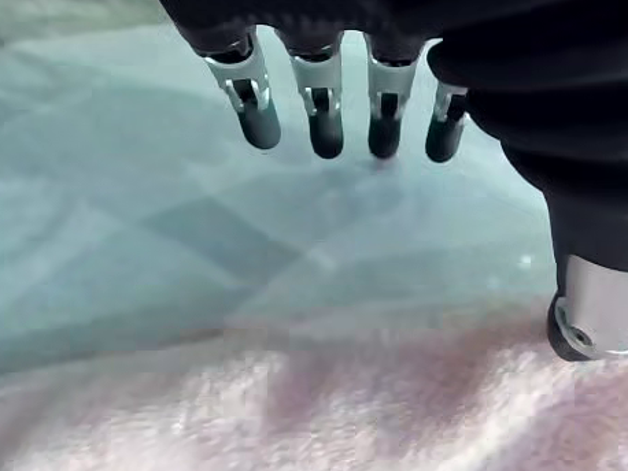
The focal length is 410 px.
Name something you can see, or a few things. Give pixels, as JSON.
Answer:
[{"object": "towel", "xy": [329, 440]}]

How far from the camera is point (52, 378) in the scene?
15.6cm

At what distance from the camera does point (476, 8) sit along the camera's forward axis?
2.05 inches

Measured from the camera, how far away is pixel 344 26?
7.8 centimetres

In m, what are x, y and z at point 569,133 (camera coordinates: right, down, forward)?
(0.036, -0.015, 0.055)

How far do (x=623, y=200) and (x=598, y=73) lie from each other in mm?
21

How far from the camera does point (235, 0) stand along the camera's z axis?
3.13 inches

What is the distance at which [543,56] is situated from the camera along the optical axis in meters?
0.05

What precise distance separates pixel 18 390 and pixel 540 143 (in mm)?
180

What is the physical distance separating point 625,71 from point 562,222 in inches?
1.23

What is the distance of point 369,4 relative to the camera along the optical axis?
6.8cm

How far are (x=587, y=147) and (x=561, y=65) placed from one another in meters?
0.01

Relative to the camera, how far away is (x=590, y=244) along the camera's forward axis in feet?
0.23

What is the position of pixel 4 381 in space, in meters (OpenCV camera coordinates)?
(-0.107, 0.051, 0.161)

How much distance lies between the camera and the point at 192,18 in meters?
0.09
